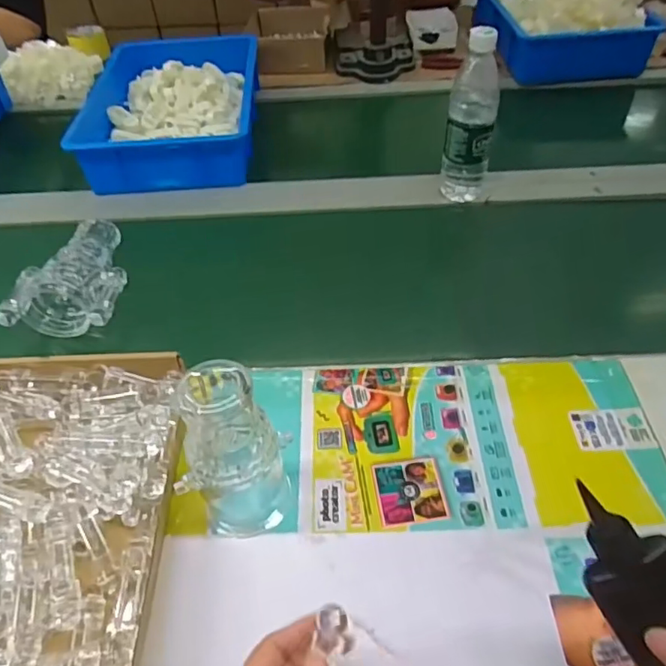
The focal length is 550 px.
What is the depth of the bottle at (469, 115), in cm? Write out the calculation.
Opposite edges: (484, 26), (461, 203)
Physical size ~ 23.9 cm
Apparent size = sqrt((484 - 461)**2 + (203 - 26)**2) = 178 px
Distance = focal length * physical size / apparent size = 550 * 23.9 / 178 = 73.8 cm
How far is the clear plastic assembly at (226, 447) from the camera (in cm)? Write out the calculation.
Opposite edges: (232, 360), (232, 537)
Physical size ~ 14.3 cm
Apparent size = 537 - 360 = 177 px
Distance = focal length * physical size / apparent size = 550 * 14.3 / 177 = 44.4 cm
